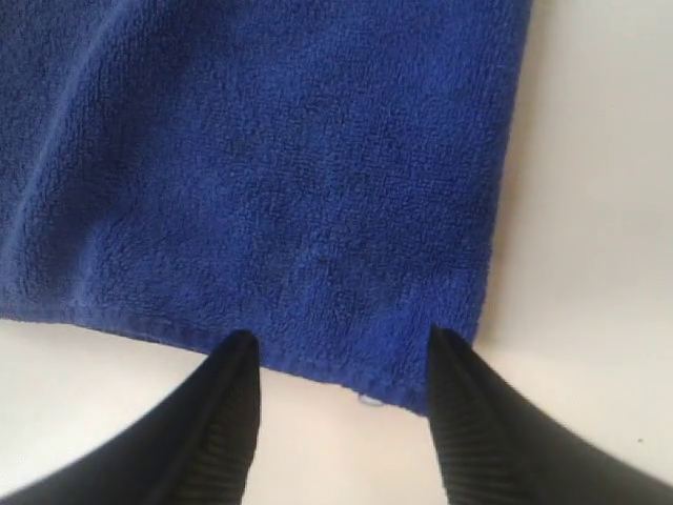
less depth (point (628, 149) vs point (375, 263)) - Point (628, 149)
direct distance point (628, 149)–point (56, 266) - 18.2 cm
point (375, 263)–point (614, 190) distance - 6.8 cm
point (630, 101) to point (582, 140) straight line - 1.5 cm
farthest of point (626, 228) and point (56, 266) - Point (56, 266)
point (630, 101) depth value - 13.5 cm
